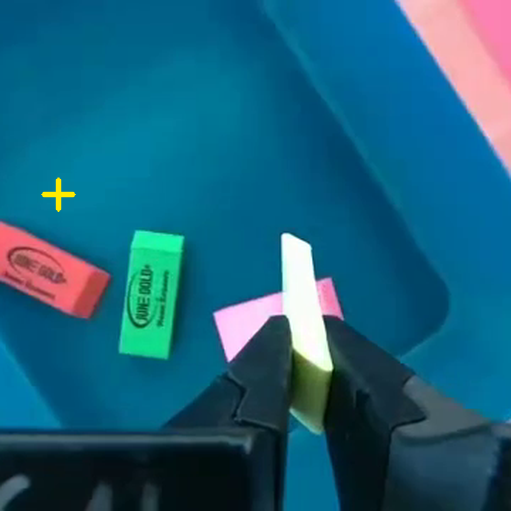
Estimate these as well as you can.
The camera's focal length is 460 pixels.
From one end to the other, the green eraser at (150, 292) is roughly 1.9 inches.
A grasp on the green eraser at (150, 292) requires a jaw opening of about 0.8 inches.
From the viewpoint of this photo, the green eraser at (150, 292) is 7.2 inches away.
